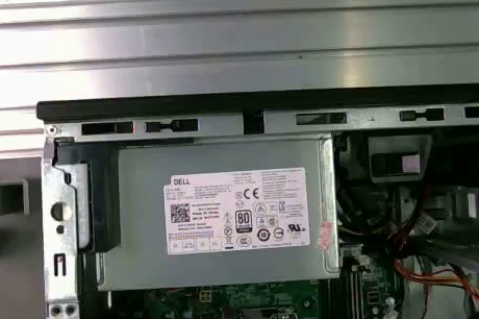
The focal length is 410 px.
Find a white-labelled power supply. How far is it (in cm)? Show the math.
Pixel: (219, 215)
Opposite edges: (119, 218), (333, 206)
Apparent span = sqrt((333 - 119)^2 + (218 - 206)^2) = 214 px
True span ≈ 11.6 cm
Depth = focal length * true span / apparent span = 410 * 11.6 / 214 = 22.2 cm
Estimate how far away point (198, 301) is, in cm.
35.6
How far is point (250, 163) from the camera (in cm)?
22.3
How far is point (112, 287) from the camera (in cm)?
22.0
